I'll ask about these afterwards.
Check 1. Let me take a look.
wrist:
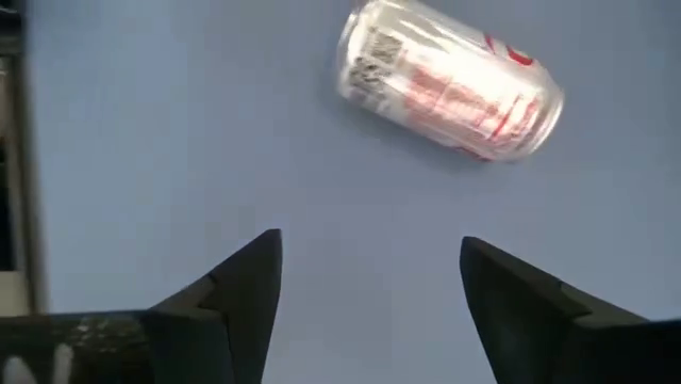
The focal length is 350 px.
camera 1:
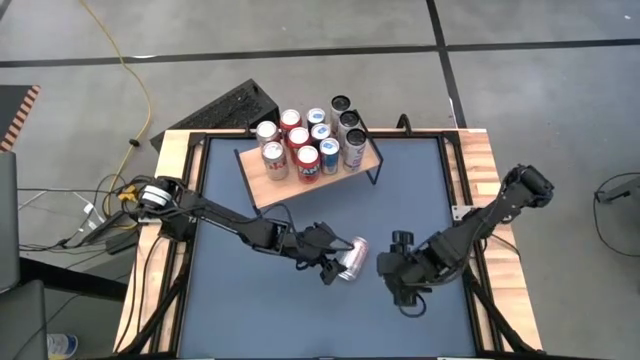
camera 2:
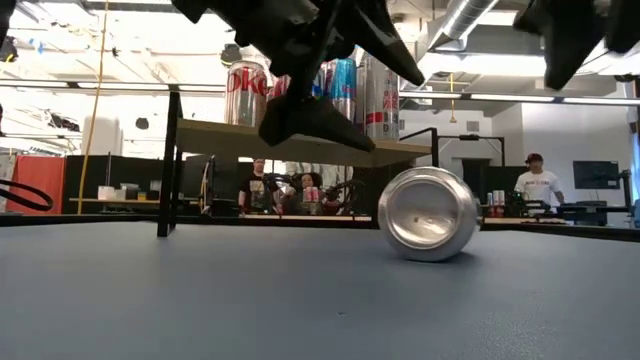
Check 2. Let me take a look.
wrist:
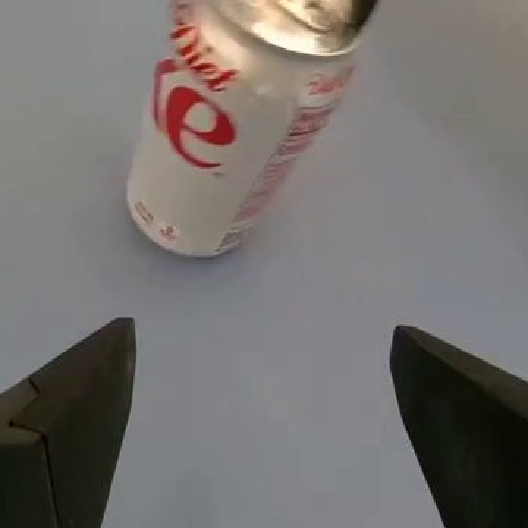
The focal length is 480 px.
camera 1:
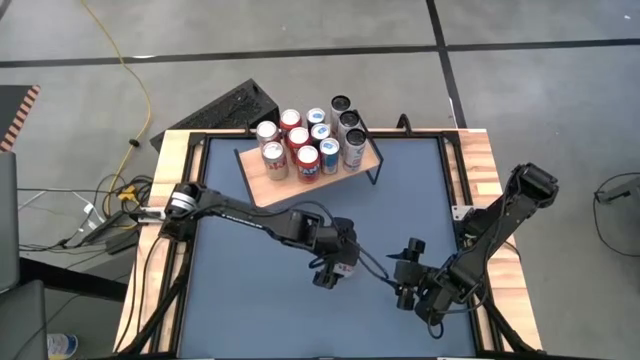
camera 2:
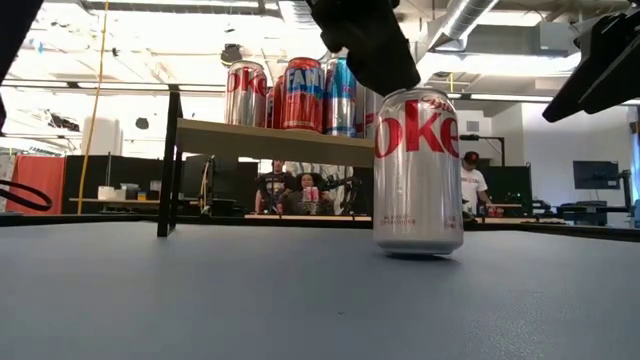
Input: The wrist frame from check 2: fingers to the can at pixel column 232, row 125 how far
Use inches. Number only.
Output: 3.0
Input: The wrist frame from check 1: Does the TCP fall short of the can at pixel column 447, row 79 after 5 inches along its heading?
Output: no
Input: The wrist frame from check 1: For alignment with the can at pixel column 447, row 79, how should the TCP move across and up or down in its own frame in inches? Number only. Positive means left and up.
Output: [-1.7, +1.9]
